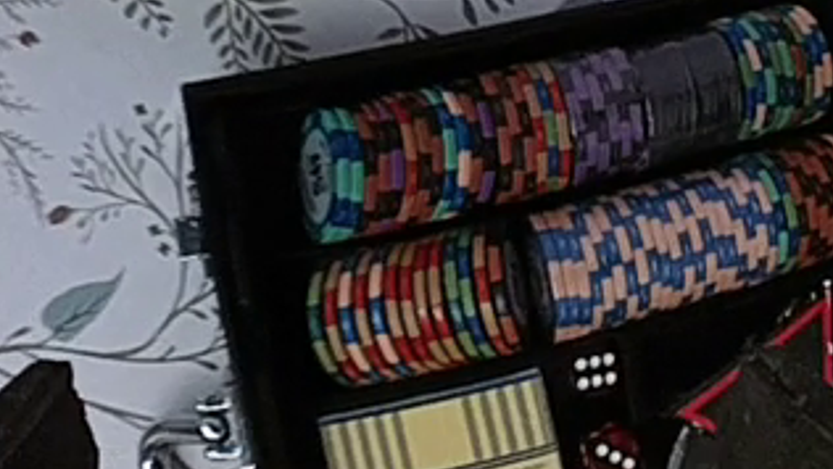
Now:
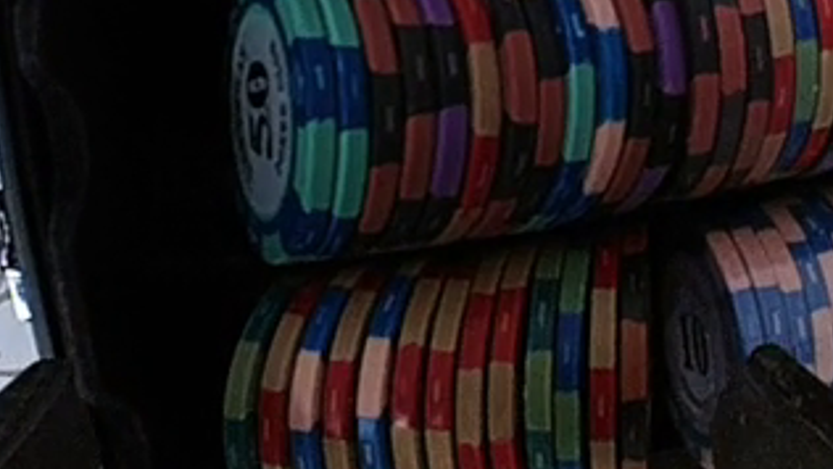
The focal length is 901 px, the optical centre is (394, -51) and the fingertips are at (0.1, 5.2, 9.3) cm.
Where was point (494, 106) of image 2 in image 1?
[413, 148]
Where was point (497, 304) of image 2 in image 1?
[430, 245]
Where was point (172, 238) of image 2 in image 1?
[278, 240]
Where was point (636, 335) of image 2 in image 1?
[493, 252]
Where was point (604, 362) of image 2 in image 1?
[480, 264]
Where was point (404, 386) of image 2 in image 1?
[389, 282]
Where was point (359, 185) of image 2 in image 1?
[362, 186]
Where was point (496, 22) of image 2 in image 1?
[412, 116]
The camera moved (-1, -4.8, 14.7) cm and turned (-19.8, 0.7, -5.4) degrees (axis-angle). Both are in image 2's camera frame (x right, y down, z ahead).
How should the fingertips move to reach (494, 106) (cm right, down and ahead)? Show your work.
Match in image 1: (413, 148)
Lens distortion: small
With the camera's turn undone = (413, 148) rotated by (19.8, -0.7, 5.4) degrees = (398, -166)
Shift in y = -166 - 106 = -272 px
Pixels from centre = -166 - (-51) = -115 px
Depth = (focal length * move down - pixels from centre * move ahead) / shift = (901 * (-4.8) - (-115) * 14.7) / (-272) = (-4324.8 - (-1690.5)) / (-272) = -2634.3 / (-272) = 9.7 cm
Right of the camera = (x - centre x) * depth / focal length = (494 - 394) * 9.7 / 901 = 1.1 cm
Down from the camera = (y - centre y) * depth / focal length = (106 - (-51)) * 9.7 / 901 = 1.7 cm
Offset = (right, down, depth) - fingertips = (1.1, 1.7, 9.7) - (0.1, 5.2, 9.3) = (1.0, -3.5, 0.4) cm
Between the fingers? no
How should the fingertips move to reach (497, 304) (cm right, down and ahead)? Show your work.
Match in image 1: (430, 245)
Lens distortion: significant, but it mostly cancels in the depth
With the camera's turn undone = (430, 245) rotated by (19.8, -0.7, 5.4) degrees = (405, -75)
Shift in y = -75 - 304 = -379 px
Pixels from centre = -75 - (-51) = -24 px
Depth = (focal length * move down - pixels from centre * move ahead) / shift = (901 * (-4.8) - (-24) * 14.7) / (-379) = (-4324.8 - (-352.8)) / (-379) = -3972 / (-379) = 10.5 cm
Right of the camera ≈ 1.3 cm
Down from the camera ≈ 4.4 cm
Offset = (right, down, depth) - fingertips = (1.3, 4.4, 10.5) - (0.1, 5.2, 9.3) = (1.2, -0.8, 1.2) cm
Between the fingers? maybe
